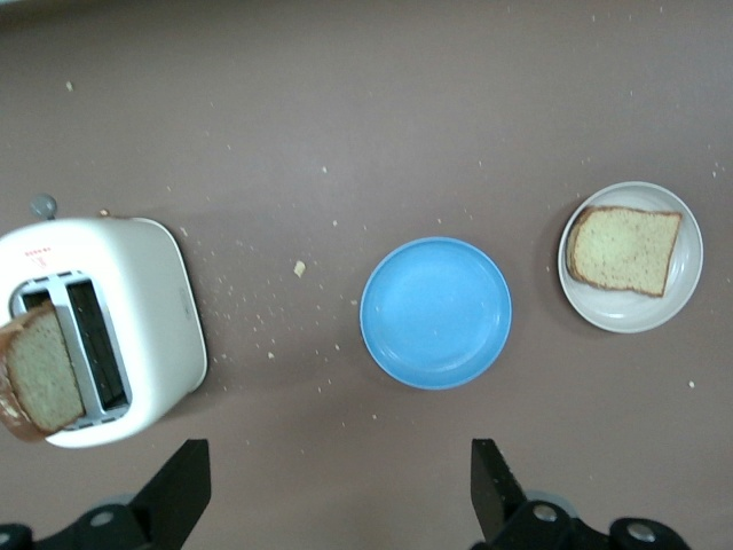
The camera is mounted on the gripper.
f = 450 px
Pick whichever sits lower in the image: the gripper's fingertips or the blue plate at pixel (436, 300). the gripper's fingertips
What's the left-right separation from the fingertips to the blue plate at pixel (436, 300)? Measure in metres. 0.099 metres to the right
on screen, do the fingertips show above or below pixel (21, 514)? above
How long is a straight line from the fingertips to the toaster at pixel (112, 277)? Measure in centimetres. 35.3 centimetres
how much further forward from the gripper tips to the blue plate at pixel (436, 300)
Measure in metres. 0.434 metres
